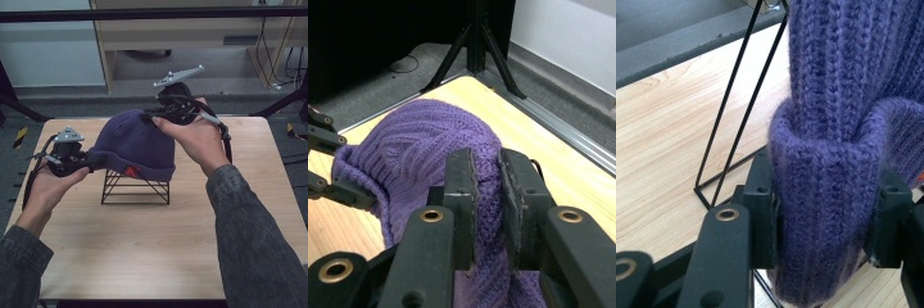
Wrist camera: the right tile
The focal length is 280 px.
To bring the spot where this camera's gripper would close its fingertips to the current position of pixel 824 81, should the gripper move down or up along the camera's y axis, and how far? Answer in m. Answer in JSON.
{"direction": "up", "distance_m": 0.025}

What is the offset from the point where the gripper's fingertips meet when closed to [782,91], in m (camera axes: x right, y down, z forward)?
(0.000, -0.091, 0.262)

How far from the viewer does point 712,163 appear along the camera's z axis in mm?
308

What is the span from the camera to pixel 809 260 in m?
0.082

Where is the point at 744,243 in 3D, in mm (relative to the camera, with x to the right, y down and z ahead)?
(-5, 19, 60)

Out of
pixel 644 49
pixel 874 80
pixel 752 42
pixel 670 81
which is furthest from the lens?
pixel 644 49

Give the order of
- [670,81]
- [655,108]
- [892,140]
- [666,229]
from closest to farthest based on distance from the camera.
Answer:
[892,140] → [666,229] → [655,108] → [670,81]

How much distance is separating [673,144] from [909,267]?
296mm

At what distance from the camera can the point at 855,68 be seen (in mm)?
65

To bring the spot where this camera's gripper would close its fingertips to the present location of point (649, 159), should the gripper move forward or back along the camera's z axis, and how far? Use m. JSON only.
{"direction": "forward", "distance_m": 0.199}

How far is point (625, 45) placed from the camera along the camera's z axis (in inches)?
56.11

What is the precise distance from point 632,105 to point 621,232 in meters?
0.167

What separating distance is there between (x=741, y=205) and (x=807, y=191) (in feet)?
0.060

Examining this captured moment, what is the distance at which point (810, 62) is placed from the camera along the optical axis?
0.065 meters

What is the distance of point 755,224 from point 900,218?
0.039 meters

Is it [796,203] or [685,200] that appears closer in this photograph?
[796,203]

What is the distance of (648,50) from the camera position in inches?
55.09

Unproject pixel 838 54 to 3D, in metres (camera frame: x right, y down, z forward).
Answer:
(0.016, -0.023, 0.063)

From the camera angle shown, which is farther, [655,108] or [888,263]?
[655,108]

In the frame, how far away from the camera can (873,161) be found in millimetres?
67

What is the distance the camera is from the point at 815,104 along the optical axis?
68 mm

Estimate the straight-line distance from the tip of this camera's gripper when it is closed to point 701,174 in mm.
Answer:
188

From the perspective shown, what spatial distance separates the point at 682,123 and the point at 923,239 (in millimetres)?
320

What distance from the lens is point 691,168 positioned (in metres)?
0.305

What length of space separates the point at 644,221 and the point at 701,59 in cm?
24.9

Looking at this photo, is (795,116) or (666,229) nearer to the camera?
(795,116)

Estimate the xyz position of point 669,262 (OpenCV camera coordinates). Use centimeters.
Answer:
(-2.3, 2.5, 6.6)
